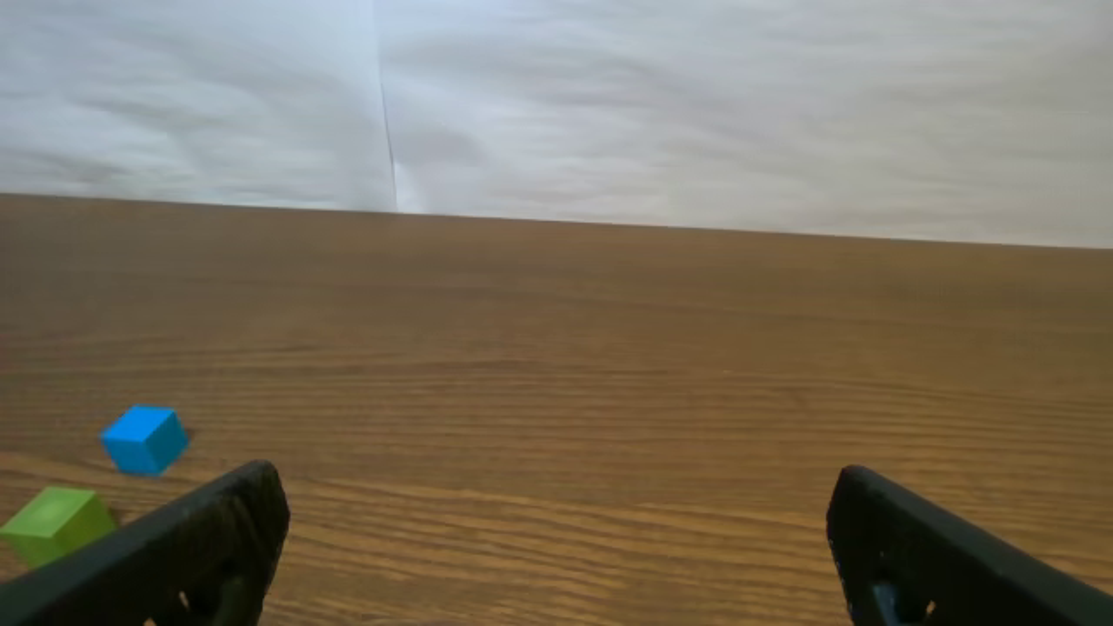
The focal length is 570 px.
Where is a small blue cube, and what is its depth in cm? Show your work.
Location: (145, 440)
Edges: (123, 414), (168, 465)
Span in the image = sqrt((168 - 123)^2 + (465 - 414)^2) = 68 px
True span ≈ 3.8 cm
Distance from the camera = focal length * true span / span in the image = 570 * 3.8 / 68 = 31.9 cm
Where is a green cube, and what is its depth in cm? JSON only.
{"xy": [63, 520], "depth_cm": 26.2}
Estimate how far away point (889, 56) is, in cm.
51.6
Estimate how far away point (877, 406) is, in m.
0.385
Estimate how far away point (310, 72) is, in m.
0.576
